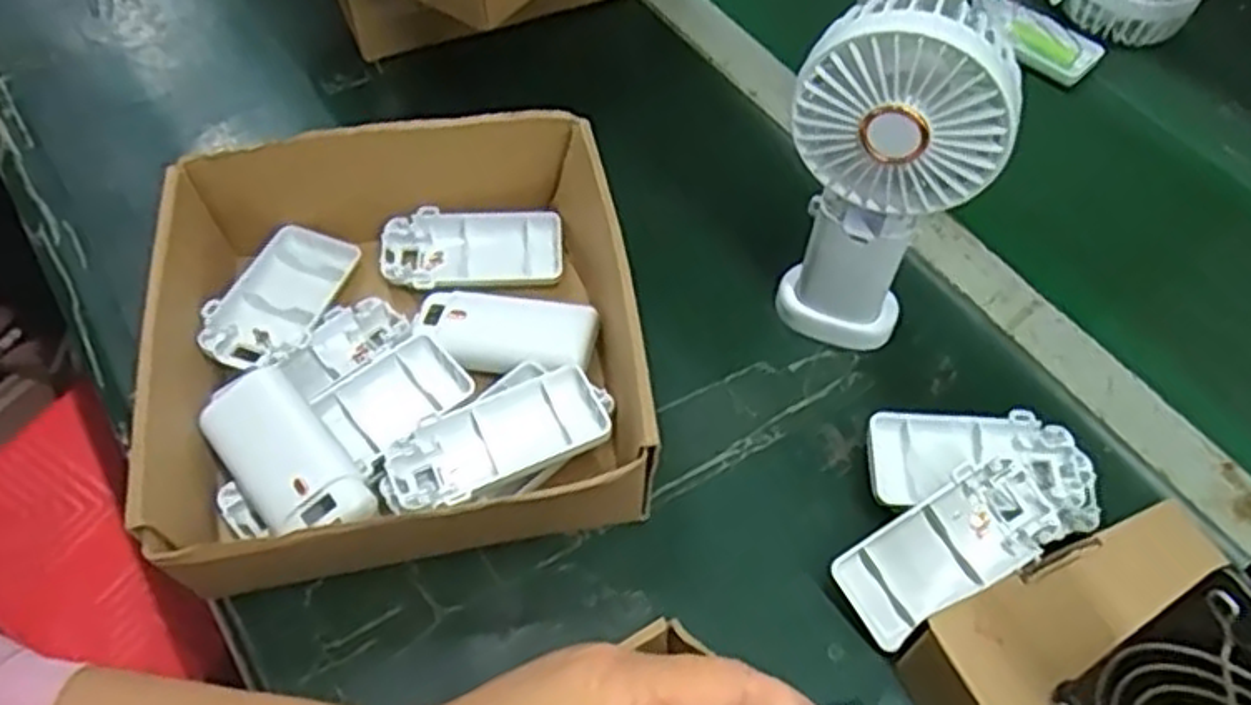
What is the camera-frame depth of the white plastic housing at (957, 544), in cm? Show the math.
Edges: (853, 609), (1041, 486)
True size parallel to the image plane ≈ 9.8 cm
Size in pixels = √((1041 − 853)² + (609 − 486)²) = 225 px
Focal length ≈ 940 px
Distance from the camera = focal length × true size / size in pixels = 940 × 9.8 / 225 = 40.9 cm
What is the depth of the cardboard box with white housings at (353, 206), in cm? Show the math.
Edges: (135, 379), (651, 382)
True size parallel to the image plane ≈ 24.4 cm
Size in pixels = √((651 − 135)² + (382 − 379)²) = 516 px
Distance from the camera = focal length × true size / size in pixels = 940 × 24.4 / 516 = 44.4 cm
